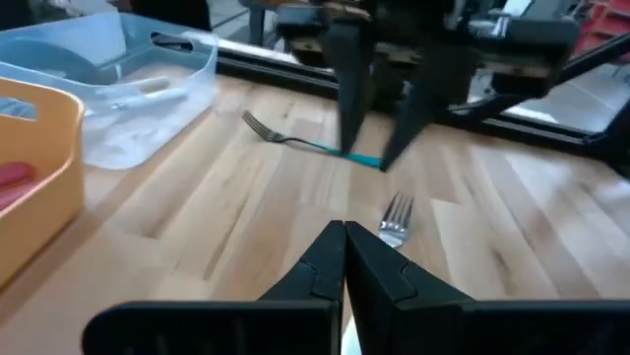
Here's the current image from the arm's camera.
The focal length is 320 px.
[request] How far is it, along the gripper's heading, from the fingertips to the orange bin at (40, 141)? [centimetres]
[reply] 12.9
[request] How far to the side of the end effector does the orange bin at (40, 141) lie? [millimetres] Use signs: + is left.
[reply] 212
